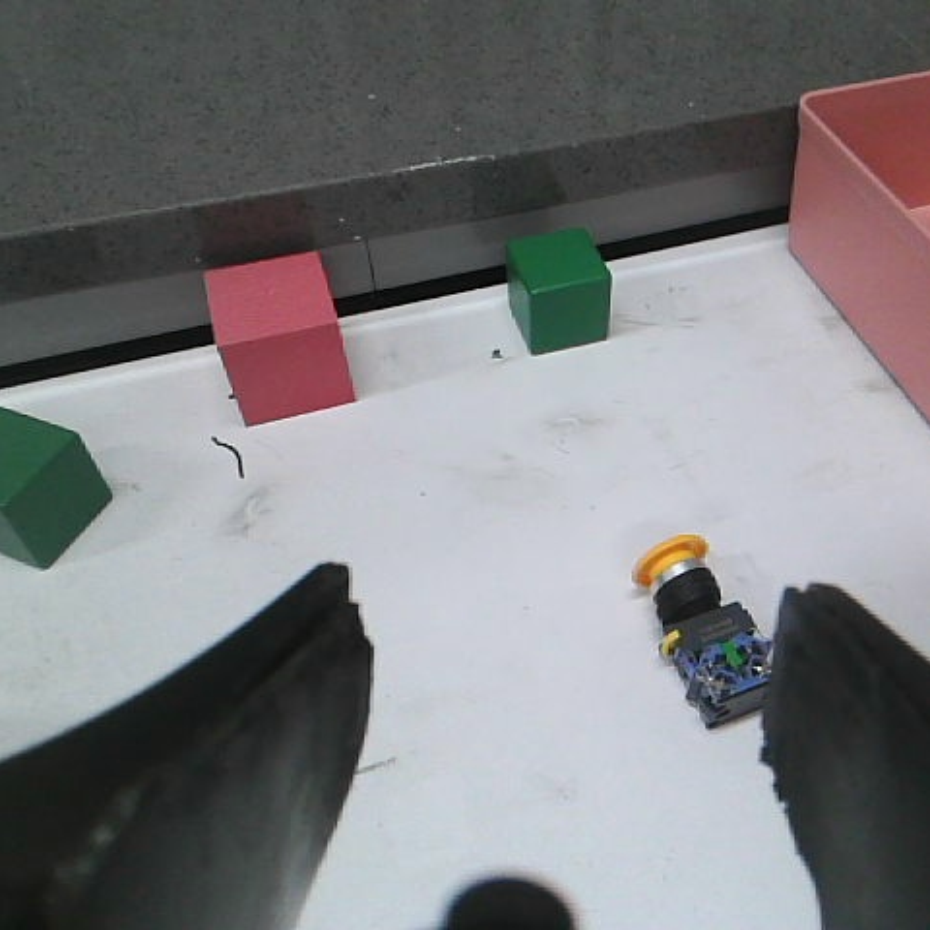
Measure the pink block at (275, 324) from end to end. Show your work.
Real size ≈ 8.3 cm
Edge pixels: (260, 261), (296, 414)
Size in pixels = √((296 − 260)² + (414 − 261)²) = 157 px
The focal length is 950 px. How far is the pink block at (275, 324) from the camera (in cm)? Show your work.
Distance from the camera = focal length × real size / size in pixels = 950 × 8.3 / 157 = 50.2 cm
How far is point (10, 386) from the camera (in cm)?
52.9
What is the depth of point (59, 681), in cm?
41.1
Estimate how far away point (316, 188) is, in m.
0.500
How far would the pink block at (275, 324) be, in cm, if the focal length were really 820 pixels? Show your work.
Distance from the camera = focal length × real size / size in pixels = 820 × 8.3 / 157 = 43.4 cm
